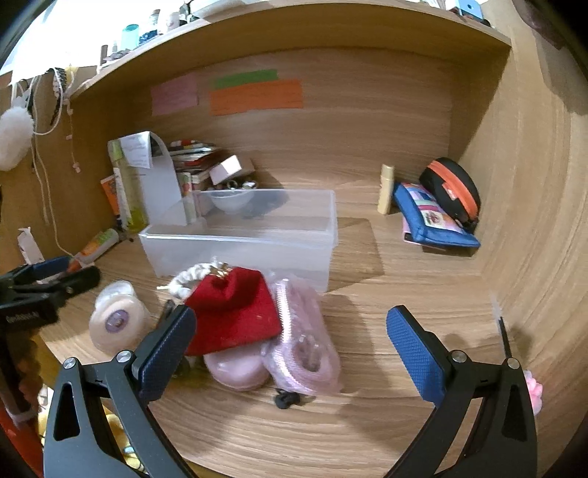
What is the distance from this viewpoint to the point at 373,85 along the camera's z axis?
34.1 cm

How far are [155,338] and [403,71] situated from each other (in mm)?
523

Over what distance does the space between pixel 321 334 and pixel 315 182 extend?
1.217 feet

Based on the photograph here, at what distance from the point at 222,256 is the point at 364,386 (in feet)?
0.69

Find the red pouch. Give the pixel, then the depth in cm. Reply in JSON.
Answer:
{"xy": [232, 309], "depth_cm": 16.5}

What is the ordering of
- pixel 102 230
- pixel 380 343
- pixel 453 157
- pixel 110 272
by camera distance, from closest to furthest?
pixel 380 343 → pixel 110 272 → pixel 453 157 → pixel 102 230

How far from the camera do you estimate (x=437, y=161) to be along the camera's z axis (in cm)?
33.1

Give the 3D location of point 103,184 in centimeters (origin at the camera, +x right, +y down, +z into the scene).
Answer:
(-45.0, -14.4, 39.2)

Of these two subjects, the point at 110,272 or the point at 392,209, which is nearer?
the point at 110,272

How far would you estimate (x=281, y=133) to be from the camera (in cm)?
43.5

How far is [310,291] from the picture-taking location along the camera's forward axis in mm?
212

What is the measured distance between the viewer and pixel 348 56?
31.7cm

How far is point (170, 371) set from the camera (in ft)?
0.23

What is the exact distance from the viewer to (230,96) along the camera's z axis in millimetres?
402

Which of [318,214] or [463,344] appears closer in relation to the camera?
[463,344]

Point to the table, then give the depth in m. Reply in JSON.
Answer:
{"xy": [368, 423], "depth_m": 0.134}

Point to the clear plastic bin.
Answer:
[243,239]

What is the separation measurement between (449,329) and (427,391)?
0.649ft

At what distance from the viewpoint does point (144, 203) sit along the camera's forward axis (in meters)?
0.44

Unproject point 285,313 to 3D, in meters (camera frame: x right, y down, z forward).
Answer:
(-0.004, 0.052, 0.167)
